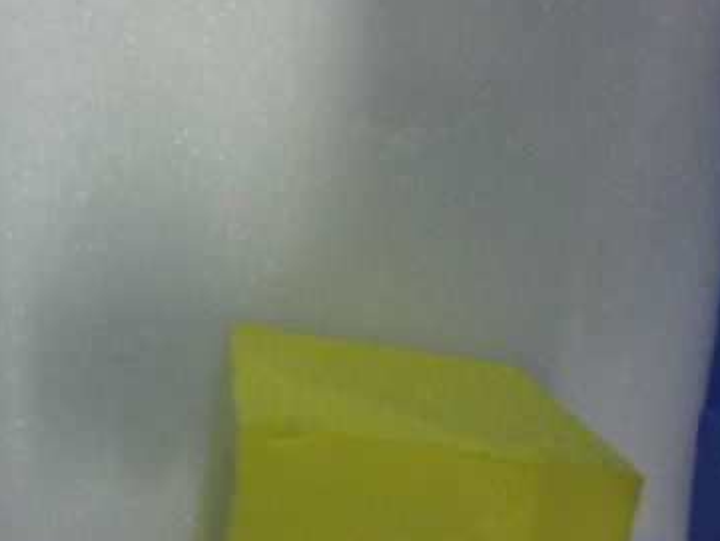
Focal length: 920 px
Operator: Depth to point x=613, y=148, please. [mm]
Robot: 190 mm
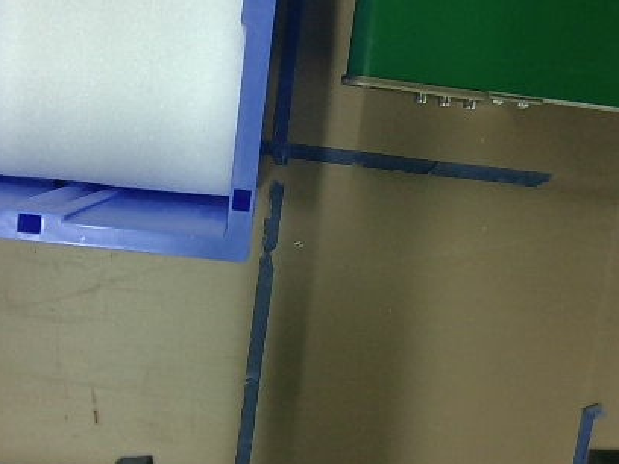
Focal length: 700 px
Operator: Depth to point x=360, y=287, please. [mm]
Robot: 475 mm
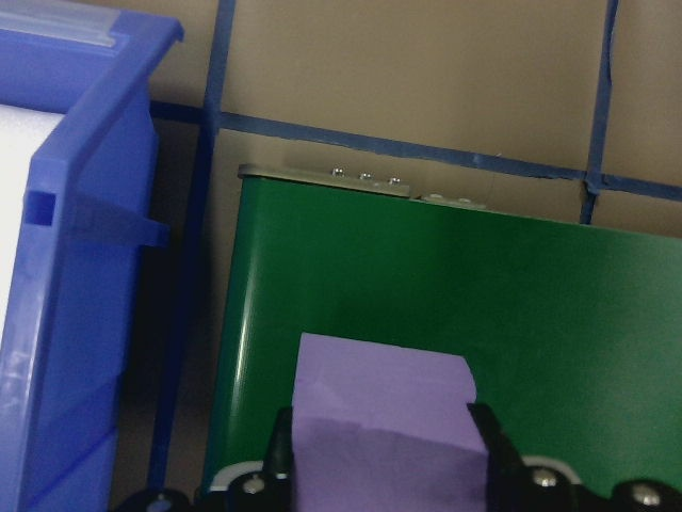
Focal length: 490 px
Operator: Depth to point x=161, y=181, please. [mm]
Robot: 290 mm
